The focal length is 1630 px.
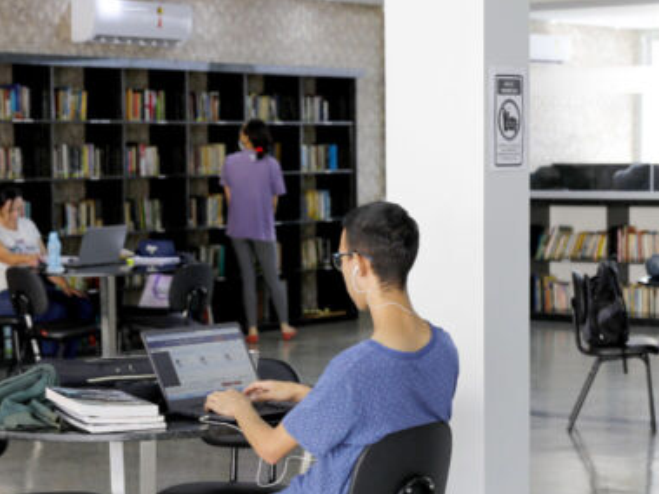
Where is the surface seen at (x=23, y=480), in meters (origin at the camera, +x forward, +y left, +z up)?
(7.58, 1.42, -1.08)

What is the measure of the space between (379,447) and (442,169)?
44.8 inches

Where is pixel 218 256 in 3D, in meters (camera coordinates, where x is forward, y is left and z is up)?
(13.73, 0.93, -0.08)

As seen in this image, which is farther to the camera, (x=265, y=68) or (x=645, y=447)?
(x=265, y=68)

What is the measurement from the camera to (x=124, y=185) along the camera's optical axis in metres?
12.8

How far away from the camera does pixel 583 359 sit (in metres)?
11.7

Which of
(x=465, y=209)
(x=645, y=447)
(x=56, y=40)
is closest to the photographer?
(x=465, y=209)

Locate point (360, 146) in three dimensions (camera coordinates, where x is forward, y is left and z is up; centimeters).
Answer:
(1553, -30, 95)

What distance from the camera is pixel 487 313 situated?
15.7 feet

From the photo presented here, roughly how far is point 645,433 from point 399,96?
4354 millimetres

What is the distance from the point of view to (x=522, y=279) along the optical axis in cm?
494

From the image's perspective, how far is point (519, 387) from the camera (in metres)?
4.94

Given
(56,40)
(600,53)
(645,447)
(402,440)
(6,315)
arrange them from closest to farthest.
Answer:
(402,440)
(645,447)
(6,315)
(56,40)
(600,53)

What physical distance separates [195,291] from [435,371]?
6.35 meters

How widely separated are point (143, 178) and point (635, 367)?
4246mm

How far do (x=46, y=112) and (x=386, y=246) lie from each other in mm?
8287

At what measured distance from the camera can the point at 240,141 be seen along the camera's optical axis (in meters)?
13.2

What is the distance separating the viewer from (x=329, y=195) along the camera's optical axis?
1495 cm

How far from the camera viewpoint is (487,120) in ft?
15.6

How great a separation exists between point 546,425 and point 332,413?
5156mm

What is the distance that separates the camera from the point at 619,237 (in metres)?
14.3

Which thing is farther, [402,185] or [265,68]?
[265,68]

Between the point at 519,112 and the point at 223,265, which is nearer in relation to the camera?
the point at 519,112
